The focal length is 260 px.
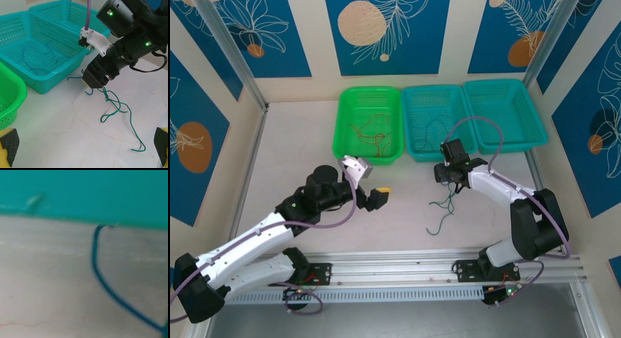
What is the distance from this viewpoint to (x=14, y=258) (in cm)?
16.3

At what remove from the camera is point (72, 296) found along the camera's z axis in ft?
0.512

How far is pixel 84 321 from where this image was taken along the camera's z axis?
0.502ft

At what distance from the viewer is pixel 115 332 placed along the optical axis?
150 millimetres

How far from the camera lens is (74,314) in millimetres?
154

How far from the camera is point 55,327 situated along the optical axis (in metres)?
0.154

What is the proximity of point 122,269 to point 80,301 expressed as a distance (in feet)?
0.103

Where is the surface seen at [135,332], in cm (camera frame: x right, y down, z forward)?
(3.1, 4.7, 15.0)

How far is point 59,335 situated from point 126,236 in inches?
2.84

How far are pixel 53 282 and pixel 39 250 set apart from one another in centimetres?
2.1

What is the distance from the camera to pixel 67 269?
0.159 meters

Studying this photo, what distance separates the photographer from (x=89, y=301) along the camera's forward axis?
15.5cm

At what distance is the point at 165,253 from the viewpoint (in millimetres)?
157

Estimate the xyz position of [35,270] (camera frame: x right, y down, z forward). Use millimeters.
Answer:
(-29, 10, 161)

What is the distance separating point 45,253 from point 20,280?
0.88 inches

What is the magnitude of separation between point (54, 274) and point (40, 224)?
3.2 cm

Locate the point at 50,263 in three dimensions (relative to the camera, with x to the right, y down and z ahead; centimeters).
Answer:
(-2.0, 0.6, 16.1)

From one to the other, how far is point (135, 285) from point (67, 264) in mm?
43
